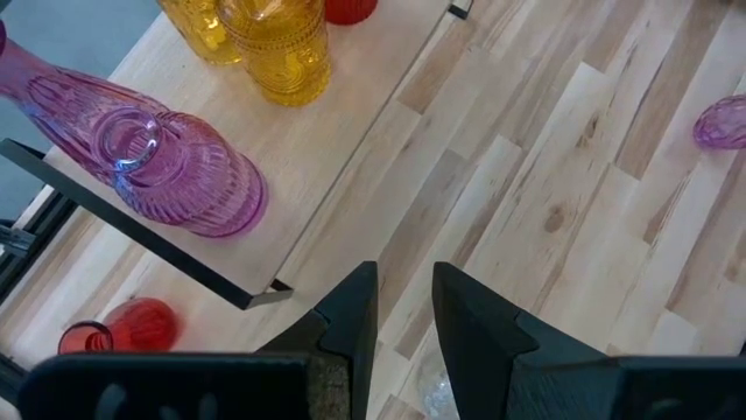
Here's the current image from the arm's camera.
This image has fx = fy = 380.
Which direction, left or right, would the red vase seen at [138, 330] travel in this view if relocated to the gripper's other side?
right

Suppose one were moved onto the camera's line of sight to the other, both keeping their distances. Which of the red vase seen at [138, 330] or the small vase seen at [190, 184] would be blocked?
the red vase

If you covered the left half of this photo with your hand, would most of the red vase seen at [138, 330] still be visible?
no

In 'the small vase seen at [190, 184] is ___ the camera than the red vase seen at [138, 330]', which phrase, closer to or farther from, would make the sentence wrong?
farther from

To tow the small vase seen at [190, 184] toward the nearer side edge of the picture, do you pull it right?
no

